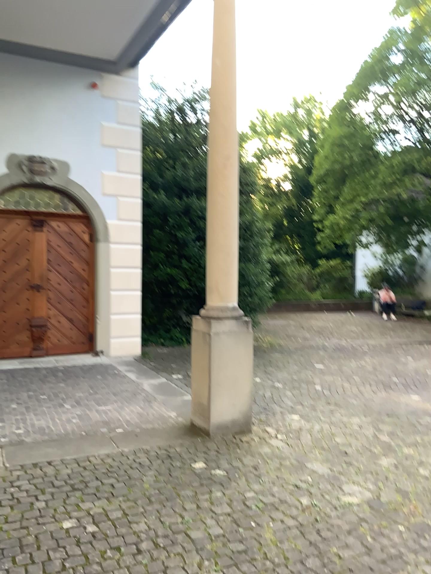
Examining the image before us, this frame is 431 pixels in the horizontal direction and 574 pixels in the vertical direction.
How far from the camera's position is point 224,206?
13.4 ft

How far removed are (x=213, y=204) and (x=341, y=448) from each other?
2.17 metres

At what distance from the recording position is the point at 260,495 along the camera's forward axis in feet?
9.12

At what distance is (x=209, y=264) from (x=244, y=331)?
0.71 metres

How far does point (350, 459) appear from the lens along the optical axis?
3.31m

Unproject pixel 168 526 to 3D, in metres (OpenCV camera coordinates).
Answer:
(-0.23, 1.25, 2.44)

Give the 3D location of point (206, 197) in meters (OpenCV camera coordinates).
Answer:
(-0.07, -0.71, 4.07)

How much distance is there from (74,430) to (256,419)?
1.51 metres

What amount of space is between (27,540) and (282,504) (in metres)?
1.34

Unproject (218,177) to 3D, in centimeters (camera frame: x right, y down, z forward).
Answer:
(3, -88, 406)

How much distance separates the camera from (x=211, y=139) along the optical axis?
405 cm

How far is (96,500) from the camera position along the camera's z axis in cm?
271

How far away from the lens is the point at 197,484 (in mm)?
2912

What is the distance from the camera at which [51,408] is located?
4344mm

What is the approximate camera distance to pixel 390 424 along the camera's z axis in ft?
13.2

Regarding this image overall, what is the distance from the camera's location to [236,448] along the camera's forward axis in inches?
138

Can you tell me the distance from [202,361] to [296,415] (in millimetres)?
992

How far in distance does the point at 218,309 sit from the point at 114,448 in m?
1.39
